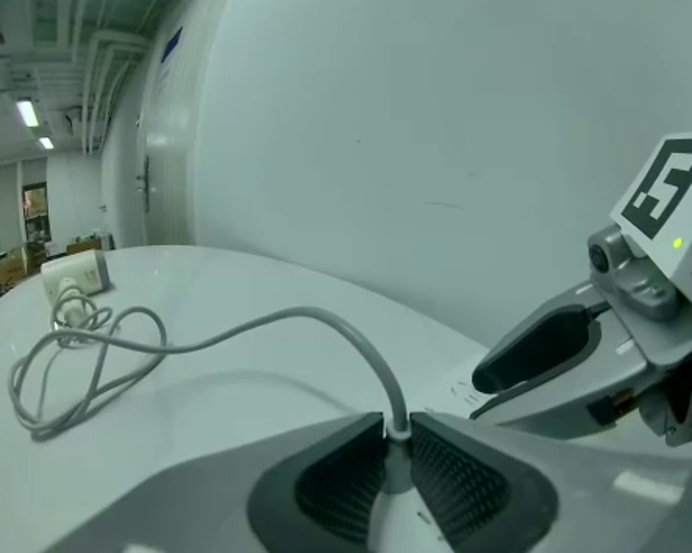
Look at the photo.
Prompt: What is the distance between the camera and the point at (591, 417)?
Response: 5.9 cm

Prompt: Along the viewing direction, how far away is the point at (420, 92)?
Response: 30.1 cm

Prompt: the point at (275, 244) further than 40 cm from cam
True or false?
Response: True

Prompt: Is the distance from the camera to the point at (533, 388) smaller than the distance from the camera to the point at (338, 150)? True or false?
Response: True

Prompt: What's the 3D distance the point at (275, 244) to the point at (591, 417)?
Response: 58.0 cm

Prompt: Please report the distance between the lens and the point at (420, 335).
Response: 28.2 cm

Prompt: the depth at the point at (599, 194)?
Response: 18.8 cm

